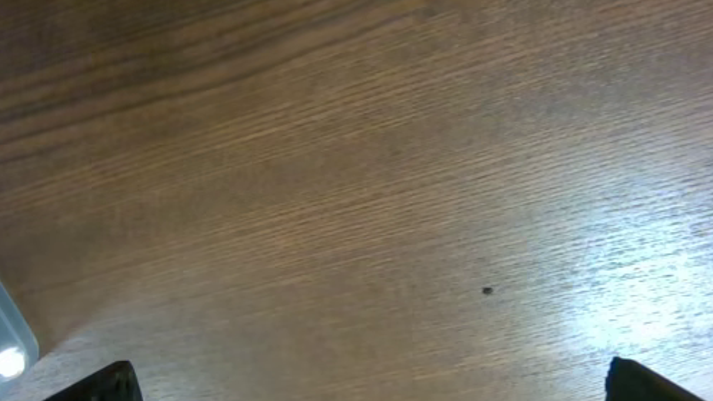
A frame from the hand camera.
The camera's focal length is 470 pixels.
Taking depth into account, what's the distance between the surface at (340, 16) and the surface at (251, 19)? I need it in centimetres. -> approx. 4.0 cm
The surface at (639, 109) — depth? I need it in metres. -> approx. 0.211 m
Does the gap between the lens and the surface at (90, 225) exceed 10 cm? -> yes
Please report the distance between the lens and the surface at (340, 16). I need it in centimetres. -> approx. 20.7 cm
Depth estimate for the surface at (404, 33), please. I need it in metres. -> approx. 0.208 m
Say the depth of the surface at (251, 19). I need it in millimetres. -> approx. 210 mm
